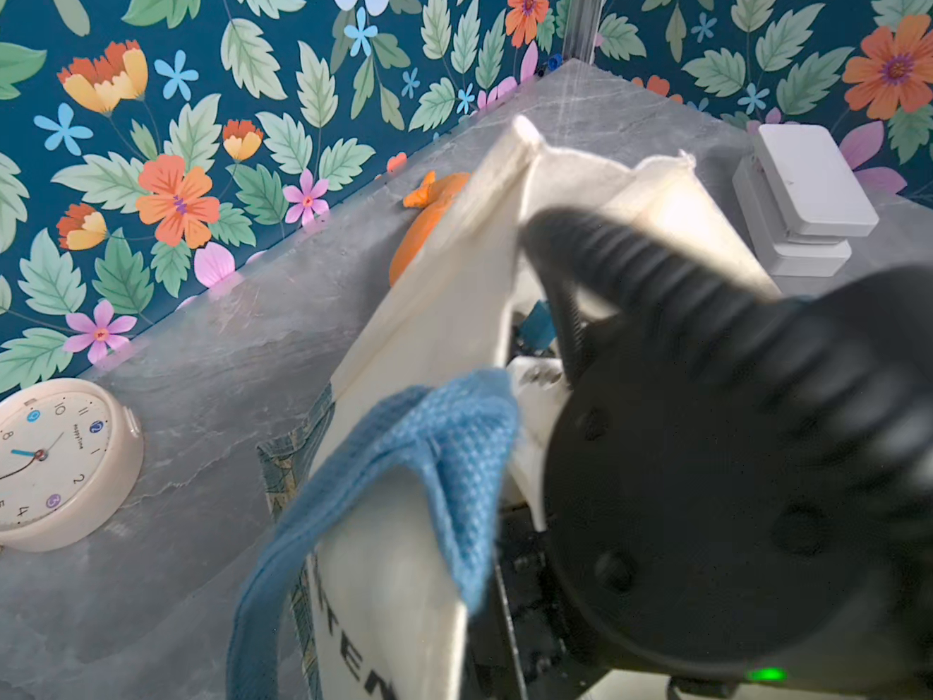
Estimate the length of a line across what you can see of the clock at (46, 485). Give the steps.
True size ≈ 12.6 cm
Edge pixels: (35, 385), (53, 548)
Size in the image = √((53 - 35)² + (548 - 385)²) = 164 px
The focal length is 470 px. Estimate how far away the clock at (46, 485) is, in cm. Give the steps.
Distance from the camera = focal length · true size / size in the image = 470 · 12.6 / 164 = 36.1 cm
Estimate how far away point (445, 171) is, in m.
0.57
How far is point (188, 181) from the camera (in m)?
0.43
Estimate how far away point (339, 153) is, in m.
0.52
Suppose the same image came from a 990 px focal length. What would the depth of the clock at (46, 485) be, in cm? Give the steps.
Distance from the camera = focal length · true size / size in the image = 990 · 12.6 / 164 = 76.1 cm
